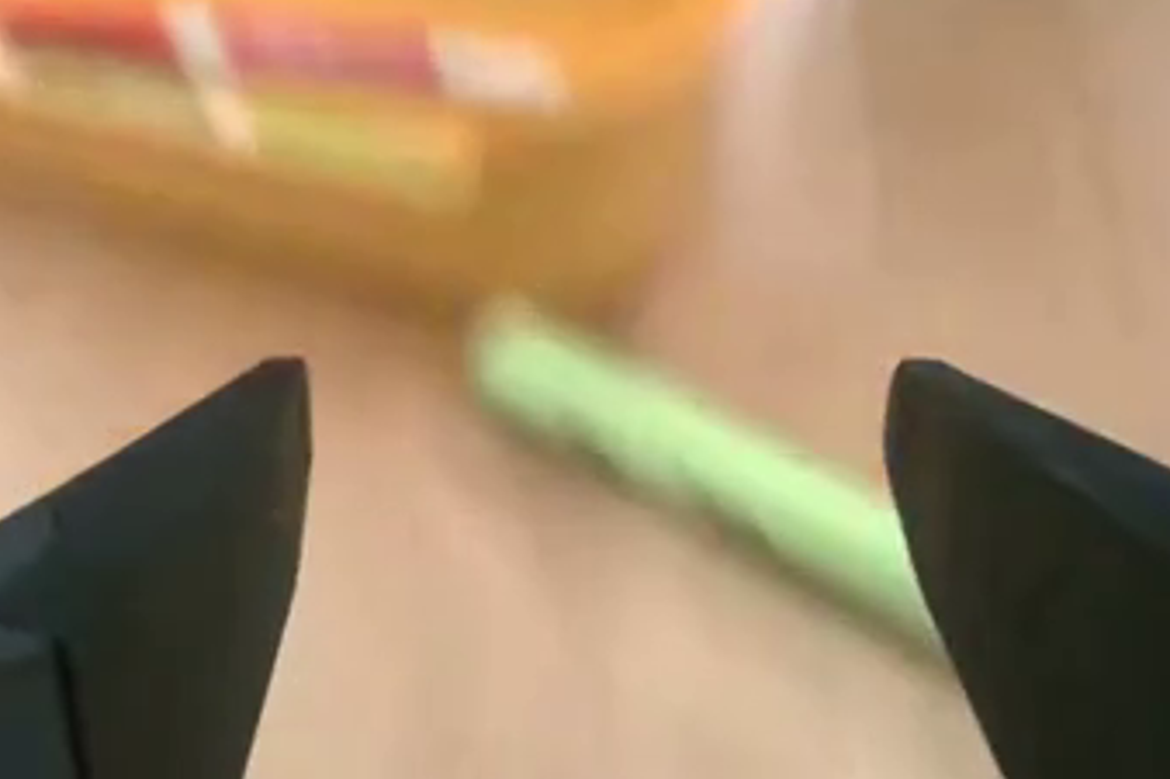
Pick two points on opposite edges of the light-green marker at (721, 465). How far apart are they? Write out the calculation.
Actual size: about 1.8 cm
Endpoints: (696, 512), (747, 421)
Size in the image = sqrt((747 - 696)^2 + (512 - 421)^2) = 104 px
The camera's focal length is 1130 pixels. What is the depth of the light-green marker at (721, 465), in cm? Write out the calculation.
Depth = focal length * actual size / size in the image = 1130 * 1.8 / 104 = 19.6 cm
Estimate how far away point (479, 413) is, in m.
0.213
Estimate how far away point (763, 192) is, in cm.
24.1
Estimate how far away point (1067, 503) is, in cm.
7.8
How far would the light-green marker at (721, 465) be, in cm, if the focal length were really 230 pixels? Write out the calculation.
Depth = focal length * actual size / size in the image = 230 * 1.8 / 104 = 4.0 cm
